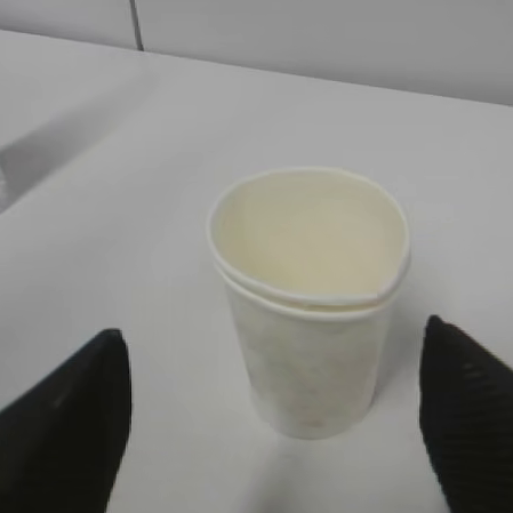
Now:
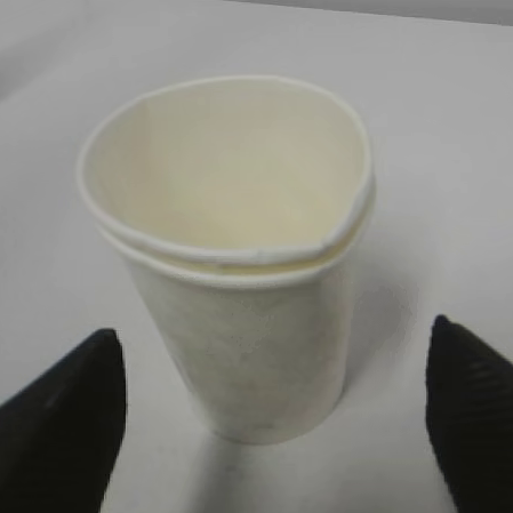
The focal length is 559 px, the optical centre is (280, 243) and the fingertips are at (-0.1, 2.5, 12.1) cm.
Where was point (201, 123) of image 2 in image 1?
[280, 199]
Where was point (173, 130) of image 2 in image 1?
[261, 204]
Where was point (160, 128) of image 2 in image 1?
[252, 202]
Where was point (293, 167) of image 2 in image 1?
[343, 233]
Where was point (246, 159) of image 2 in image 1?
[308, 226]
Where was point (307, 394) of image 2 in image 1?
[350, 400]
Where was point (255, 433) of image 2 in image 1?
[307, 429]
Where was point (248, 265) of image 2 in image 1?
[328, 305]
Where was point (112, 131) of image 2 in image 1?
[222, 203]
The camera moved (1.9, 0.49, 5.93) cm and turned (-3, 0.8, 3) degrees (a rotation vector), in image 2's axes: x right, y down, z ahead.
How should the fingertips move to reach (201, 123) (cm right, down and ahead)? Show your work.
In image 1: (280, 199)
Lens distortion: small
Without the rotation = (280, 199) rotated by (3, -0.8, -3) degrees = (269, 170)
Shift in x = 269 - 201 = 68 px
Pixels from centre = 269 - 280 = -11 px
Depth = (focal length * move right - pixels from centre * move ahead) / shift = (559 * 1.9 - (-11) * 5.93) / 68 = (1062.1 - (-65.23)) / 68 = 1127.33 / 68 = 16.6 cm
Right of the camera = (x - centre x) * depth / focal length = (201 - 280) * 16.6 / 559 = -2.3 cm
Down from the camera = (y - centre y) * depth / focal length = (123 - 243) * 16.6 / 559 = -3.6 cm
From the fingertips = (right, down, depth) - fingertips = (-2.3, -3.6, 16.6) - (-0.1, 2.5, 12.1) = (-2.2, -6.1, 4.5) cm
Would closing now pinch that exact spot? no
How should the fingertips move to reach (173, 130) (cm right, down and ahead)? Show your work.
In image 1: (261, 204)
Lens distortion: small
Without the rotation = (261, 204) rotated by (3, -0.8, -3) degrees = (250, 176)
Shift in x = 250 - 173 = 77 px
Pixels from centre = 250 - 280 = -30 px
Depth = (focal length * move right - pixels from centre * move ahead) / shift = (559 * 1.9 - (-30) * 5.93) / 77 = (1062.1 - (-177.9)) / 77 = 1240 / 77 = 16.1 cm
Right of the camera = (x - centre x) * depth / focal length = (173 - 280) * 16.1 / 559 = -3.1 cm
Down from the camera = (y - centre y) * depth / focal length = (130 - 243) * 16.1 / 559 = -3.3 cm
From the fingertips = (right, down, depth) - fingertips = (-3.1, -3.3, 16.1) - (-0.1, 2.5, 12.1) = (-3.0, -5.8, 4.0) cm
Would closing now pinch that exact spot? no
